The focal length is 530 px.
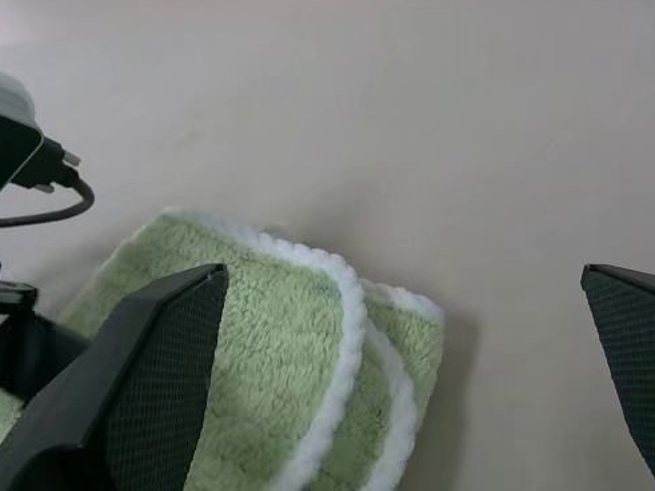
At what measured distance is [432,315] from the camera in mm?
183

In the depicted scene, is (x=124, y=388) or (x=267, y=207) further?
(x=267, y=207)

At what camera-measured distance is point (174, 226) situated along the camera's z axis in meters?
0.233

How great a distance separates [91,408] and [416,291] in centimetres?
14.6

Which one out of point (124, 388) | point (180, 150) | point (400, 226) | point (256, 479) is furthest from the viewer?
point (180, 150)

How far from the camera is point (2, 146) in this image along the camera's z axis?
0.169 m

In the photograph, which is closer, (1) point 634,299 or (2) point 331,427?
(1) point 634,299

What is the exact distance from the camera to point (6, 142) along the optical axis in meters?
0.170

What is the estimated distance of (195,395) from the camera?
0.276 ft

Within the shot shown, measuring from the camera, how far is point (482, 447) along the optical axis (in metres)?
0.153

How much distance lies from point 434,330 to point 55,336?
5.30 inches

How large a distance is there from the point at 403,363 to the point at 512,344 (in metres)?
0.036

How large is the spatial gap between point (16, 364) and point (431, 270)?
15.2 centimetres

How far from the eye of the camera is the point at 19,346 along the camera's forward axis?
0.191 meters

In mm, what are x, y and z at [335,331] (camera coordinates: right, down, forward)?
(3, 30, 183)

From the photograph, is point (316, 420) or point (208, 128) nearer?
point (316, 420)

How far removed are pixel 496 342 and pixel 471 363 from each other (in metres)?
0.012

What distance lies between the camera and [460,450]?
15.4cm

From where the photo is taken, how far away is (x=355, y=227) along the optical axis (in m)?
0.226

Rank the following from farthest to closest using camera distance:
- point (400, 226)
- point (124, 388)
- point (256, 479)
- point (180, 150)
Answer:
point (180, 150), point (400, 226), point (256, 479), point (124, 388)

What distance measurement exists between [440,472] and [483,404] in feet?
0.079

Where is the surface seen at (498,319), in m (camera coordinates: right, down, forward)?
(0.058, 0.025, 0.178)

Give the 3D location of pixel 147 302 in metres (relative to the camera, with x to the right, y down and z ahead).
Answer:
(-0.026, 0.008, 0.076)
